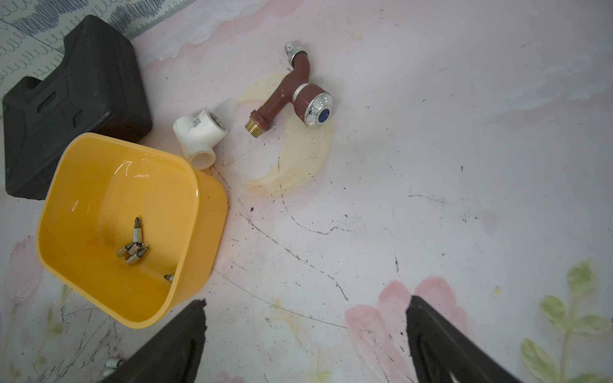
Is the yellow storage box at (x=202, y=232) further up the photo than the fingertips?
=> yes
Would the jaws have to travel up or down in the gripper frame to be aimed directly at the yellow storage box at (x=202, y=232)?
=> down
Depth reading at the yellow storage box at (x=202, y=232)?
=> 21.8cm
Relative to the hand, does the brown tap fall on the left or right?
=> left
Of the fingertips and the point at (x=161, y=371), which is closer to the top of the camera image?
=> the fingertips
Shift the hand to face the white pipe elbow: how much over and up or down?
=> 12.8cm to the left / 2.5cm up
